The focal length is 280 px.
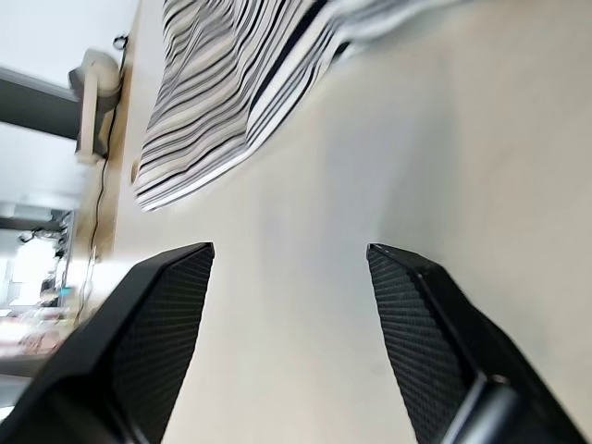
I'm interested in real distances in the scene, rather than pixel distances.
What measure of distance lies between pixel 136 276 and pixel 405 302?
66mm

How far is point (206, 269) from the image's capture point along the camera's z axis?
9.6cm

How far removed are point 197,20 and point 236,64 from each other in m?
0.112

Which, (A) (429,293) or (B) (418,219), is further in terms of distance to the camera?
(B) (418,219)

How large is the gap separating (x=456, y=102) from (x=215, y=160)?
157 mm

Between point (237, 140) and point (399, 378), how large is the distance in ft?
0.553

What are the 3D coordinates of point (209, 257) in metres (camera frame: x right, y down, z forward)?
(-0.031, 0.007, 0.098)

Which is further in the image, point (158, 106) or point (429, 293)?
point (158, 106)

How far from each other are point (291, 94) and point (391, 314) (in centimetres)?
12.4

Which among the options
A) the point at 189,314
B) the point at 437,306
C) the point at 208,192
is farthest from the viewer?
the point at 208,192

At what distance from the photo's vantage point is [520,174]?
0.085 meters

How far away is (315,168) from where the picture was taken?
5.63 inches

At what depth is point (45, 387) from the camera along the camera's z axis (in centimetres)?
4.4

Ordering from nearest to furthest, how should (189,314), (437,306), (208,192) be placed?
(437,306), (189,314), (208,192)

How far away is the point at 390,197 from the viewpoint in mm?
111

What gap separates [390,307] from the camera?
0.081 m

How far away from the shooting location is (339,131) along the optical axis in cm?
13.3

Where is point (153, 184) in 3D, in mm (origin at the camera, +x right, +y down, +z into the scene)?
(-132, -48, 257)

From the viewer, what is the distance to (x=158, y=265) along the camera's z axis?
7.0cm

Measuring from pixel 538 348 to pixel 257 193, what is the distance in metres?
0.149

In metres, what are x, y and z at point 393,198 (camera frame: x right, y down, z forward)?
(0.038, -0.015, 0.110)

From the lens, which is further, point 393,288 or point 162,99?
point 162,99

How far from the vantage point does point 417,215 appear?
0.103 metres
